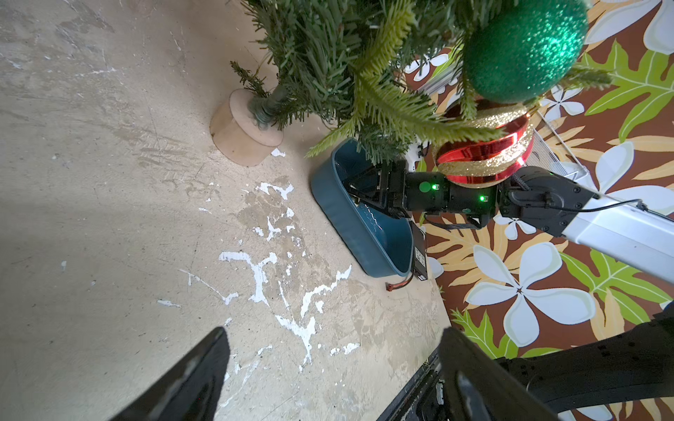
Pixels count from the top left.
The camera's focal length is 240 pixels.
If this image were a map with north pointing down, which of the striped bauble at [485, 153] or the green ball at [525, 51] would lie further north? the striped bauble
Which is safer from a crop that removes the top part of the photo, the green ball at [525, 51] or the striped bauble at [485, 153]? the striped bauble
